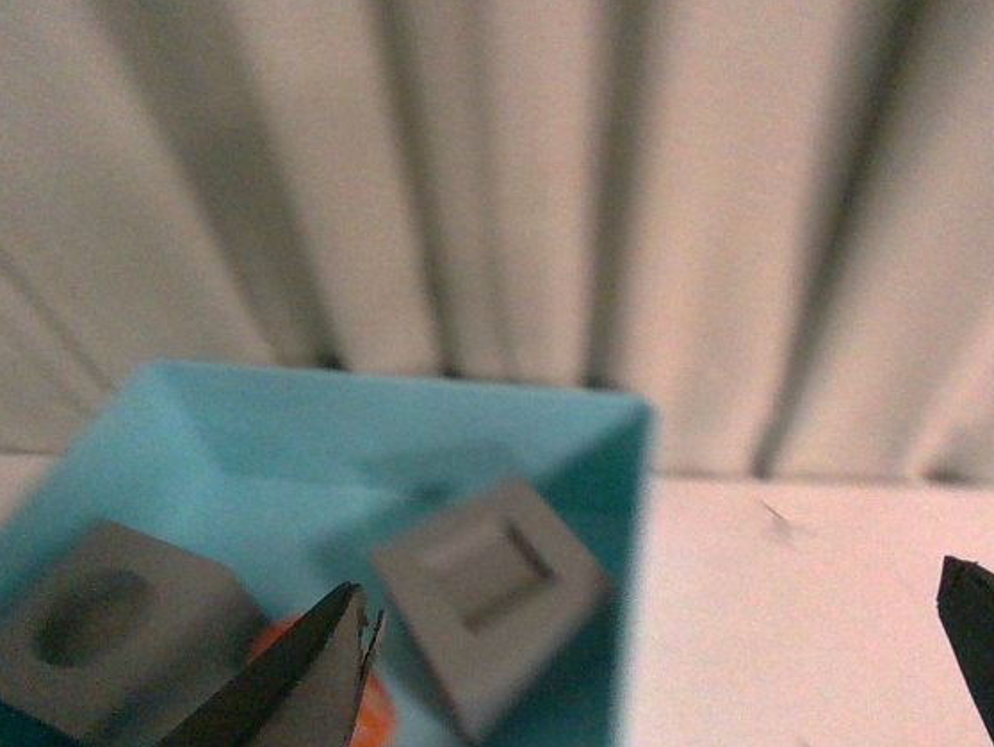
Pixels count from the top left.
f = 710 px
[request] Forward gap along the tool axis between gripper tips and the box located at [323, 491]? Round it.
[reply] 12 inches
[request] In the left-right direction, how far is the box located at [323, 491] from the fingers? Round it.
[reply] left 7 inches
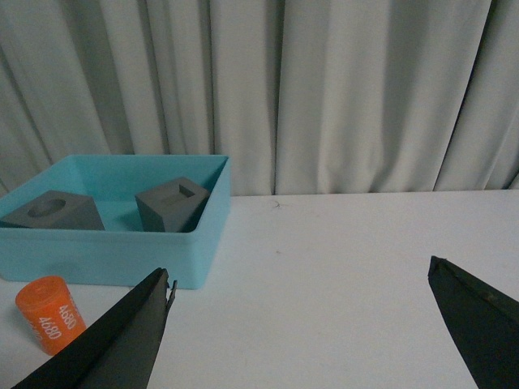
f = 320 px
[request] Forward gap along the tool axis between gripper tips and the recessed cube located at [172, 206]? Round it.
[reply] 13 inches
[request] In the left-right direction, how far is the recessed cube located at [172, 206] from the fingers? Round it.
[reply] left 5 inches
